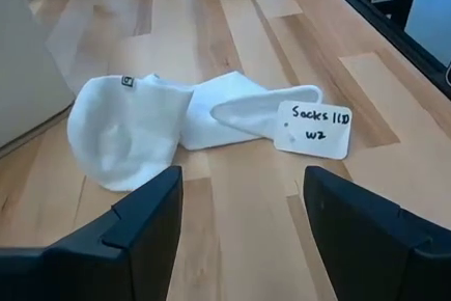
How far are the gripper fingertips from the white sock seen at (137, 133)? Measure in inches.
5.1
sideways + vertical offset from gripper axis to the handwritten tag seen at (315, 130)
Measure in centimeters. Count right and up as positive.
(5.8, -2.4)
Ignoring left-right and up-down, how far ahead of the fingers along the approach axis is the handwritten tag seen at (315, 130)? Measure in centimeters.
11.2
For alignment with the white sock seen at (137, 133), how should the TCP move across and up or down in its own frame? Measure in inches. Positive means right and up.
(-2.4, -1.0)
